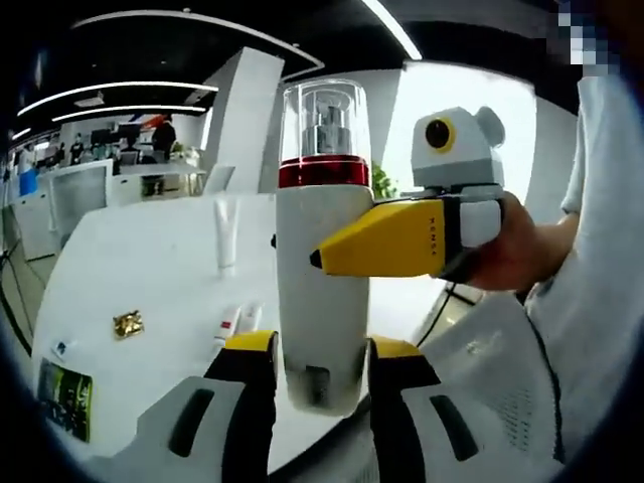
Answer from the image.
more distant of the white pump bottle at 322,292 / the white table at 151,272:
the white table
estimated depth of the surface at 270,158:
3358 millimeters
more distant of the white tube at 226,229 / the surface at 381,237:
the white tube at 226,229
the surface at 280,100 depth from viewpoint:
3237 millimeters
viewer distance to the surface at 236,113:
2276 millimeters
camera depth of the surface at 325,86:
68 millimeters
the surface at 291,259 z-depth:
79 millimeters
the surface at 371,235 camera distance:
67 millimeters
